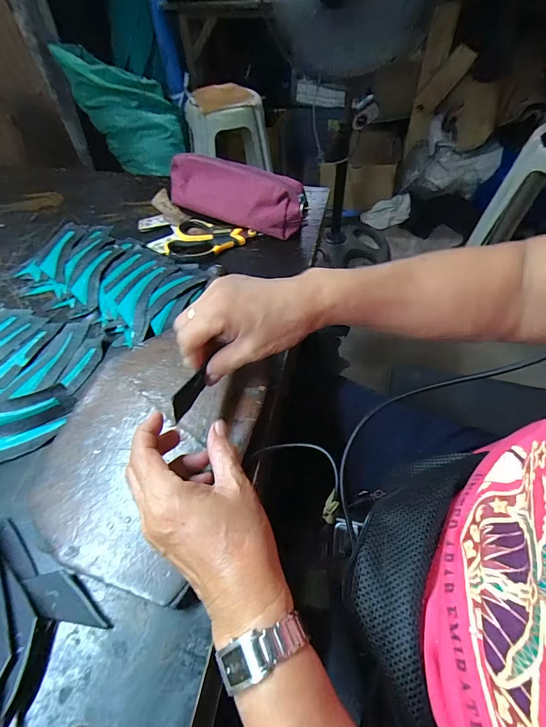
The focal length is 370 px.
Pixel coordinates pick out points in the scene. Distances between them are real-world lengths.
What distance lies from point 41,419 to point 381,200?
1.712 m

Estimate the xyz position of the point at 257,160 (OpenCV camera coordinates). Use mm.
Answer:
(-65, -853, 1536)

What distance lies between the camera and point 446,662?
0.739 ft

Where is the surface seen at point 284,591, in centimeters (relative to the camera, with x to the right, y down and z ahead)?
(0.7, 13.5, 21.7)

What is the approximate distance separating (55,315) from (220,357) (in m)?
0.278

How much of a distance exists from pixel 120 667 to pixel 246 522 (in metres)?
0.140

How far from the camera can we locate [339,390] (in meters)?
0.521

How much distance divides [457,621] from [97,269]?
507 millimetres

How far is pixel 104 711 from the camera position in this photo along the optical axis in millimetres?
236

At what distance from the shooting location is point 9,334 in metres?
0.437

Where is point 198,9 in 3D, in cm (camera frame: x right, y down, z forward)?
(-31.9, -151.3, 156.0)

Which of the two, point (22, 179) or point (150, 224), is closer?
point (150, 224)

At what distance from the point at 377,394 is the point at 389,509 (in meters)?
0.210

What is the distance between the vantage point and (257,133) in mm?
1405

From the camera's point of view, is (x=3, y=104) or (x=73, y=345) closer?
(x=73, y=345)

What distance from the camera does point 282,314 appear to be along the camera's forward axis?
0.279 m

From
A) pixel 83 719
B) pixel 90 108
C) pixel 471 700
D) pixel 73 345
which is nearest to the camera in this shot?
pixel 471 700

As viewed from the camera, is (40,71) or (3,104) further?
(40,71)

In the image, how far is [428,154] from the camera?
1556 millimetres

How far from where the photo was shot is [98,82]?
1.488 metres

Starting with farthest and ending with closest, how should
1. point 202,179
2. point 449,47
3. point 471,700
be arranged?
point 449,47 → point 202,179 → point 471,700

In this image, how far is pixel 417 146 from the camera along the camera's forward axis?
1.556 meters

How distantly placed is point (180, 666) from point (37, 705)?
0.093m
